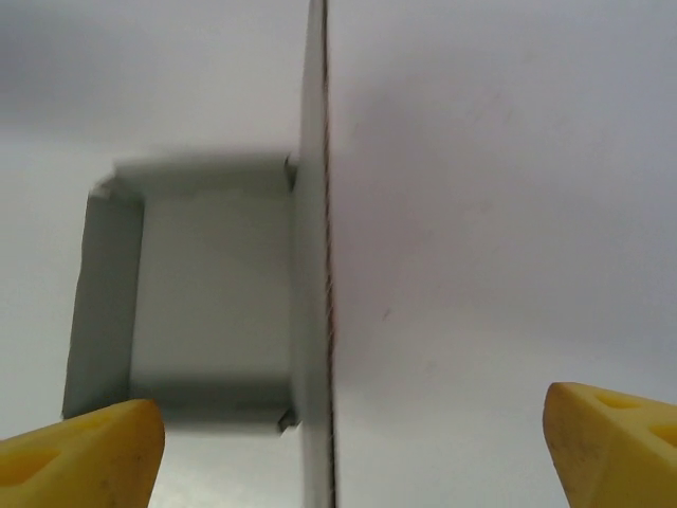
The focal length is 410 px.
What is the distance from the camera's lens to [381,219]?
27.1cm

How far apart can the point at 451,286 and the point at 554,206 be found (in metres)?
0.089

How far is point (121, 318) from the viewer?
0.829 feet

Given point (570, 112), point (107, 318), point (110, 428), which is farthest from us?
point (570, 112)

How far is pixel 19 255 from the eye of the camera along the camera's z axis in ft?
0.878

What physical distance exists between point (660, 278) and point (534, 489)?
0.152m

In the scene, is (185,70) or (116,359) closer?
(116,359)

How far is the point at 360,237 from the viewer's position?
269 mm

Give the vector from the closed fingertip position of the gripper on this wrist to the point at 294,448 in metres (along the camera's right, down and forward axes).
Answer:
(-0.028, 0.077, 0.145)

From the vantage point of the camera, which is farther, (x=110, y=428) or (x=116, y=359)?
(x=116, y=359)

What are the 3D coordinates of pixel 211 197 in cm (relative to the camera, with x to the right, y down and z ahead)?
(-8.7, -3.7, 27.6)

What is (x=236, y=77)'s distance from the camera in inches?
11.66

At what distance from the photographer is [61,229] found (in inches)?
10.71

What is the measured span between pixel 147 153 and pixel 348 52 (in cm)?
16.0

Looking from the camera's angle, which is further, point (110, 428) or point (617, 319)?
point (617, 319)

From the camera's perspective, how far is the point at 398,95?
29.1cm

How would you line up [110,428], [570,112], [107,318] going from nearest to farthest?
1. [110,428]
2. [107,318]
3. [570,112]

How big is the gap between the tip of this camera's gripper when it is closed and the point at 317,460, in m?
0.165

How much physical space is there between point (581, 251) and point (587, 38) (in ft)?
0.529

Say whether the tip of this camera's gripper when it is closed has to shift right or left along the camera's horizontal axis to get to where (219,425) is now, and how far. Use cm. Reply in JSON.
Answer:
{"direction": "left", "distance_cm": 7.2}

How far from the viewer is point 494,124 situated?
285 mm

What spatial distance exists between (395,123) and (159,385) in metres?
0.228

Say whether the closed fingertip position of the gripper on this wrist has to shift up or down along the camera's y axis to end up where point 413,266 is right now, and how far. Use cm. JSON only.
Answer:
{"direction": "up", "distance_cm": 2.7}

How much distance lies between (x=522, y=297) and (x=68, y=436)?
0.806ft

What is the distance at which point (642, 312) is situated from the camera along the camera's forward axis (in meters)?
0.255

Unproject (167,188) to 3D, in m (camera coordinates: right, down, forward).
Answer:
(-0.117, -0.043, 0.278)

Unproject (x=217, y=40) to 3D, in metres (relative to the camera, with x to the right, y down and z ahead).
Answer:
(-0.091, -0.157, 0.303)
